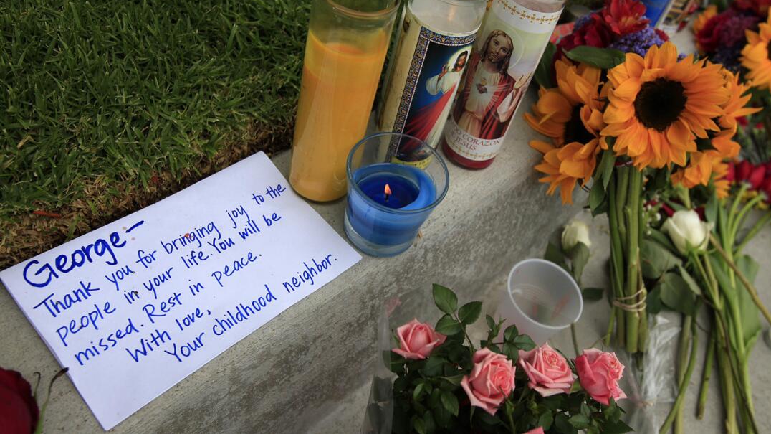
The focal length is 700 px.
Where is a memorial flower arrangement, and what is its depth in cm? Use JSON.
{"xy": [633, 148], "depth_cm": 60.9}
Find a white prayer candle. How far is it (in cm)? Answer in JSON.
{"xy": [433, 52], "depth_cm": 53.4}
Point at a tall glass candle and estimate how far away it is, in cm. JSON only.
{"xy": [339, 75], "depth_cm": 50.5}
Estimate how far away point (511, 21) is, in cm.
56.1
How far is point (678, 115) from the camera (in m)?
0.62
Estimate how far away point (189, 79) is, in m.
0.64
